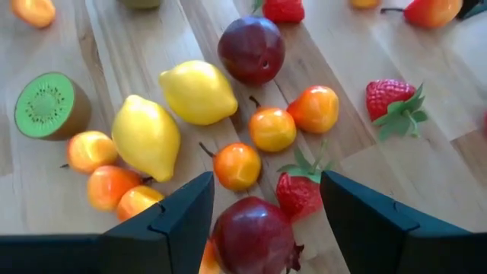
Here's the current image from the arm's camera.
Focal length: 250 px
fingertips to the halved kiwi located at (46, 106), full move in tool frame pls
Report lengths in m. left 0.157; up 0.015; forward 0.077
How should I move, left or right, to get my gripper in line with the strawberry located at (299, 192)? right
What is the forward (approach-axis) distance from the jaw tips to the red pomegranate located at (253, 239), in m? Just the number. 0.005
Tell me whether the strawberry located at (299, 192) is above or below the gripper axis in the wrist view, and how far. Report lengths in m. down 0.025
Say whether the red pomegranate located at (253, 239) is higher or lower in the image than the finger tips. lower
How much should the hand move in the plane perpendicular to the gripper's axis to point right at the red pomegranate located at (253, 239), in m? left 0.008; down 0.039
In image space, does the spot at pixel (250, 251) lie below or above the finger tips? below
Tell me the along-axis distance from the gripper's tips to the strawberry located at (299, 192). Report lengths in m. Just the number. 0.028
